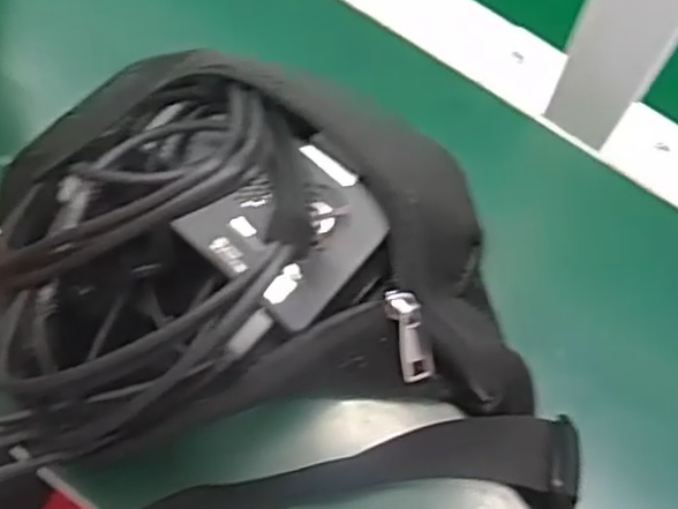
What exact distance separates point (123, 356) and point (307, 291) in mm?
73

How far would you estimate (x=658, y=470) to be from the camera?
1.540 feet

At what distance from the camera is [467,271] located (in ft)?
1.326

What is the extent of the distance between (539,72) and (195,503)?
289mm

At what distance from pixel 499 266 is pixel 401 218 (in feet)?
0.595

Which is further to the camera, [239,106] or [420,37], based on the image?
[420,37]

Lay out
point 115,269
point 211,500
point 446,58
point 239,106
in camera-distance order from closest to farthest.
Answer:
1. point 239,106
2. point 115,269
3. point 211,500
4. point 446,58

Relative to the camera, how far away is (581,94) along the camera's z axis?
0.403m

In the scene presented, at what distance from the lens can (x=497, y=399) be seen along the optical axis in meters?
0.357

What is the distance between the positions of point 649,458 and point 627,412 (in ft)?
0.096

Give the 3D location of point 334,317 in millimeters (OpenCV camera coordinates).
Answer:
(-1, 26, 332)

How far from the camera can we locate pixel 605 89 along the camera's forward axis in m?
0.387

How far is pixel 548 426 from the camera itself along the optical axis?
0.362 meters

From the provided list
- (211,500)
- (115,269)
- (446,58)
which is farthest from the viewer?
(446,58)

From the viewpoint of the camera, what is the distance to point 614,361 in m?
0.473

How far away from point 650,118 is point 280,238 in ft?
0.824

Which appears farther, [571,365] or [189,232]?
[571,365]

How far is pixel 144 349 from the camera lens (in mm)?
307

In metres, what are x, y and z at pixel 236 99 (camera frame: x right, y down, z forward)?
(-0.038, -0.058, 0.316)

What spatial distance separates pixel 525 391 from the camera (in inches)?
14.33

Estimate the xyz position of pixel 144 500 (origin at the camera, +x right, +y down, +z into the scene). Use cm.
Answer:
(-9.3, 11.9, 40.4)

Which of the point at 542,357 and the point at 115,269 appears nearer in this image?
the point at 115,269

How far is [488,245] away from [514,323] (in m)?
0.051
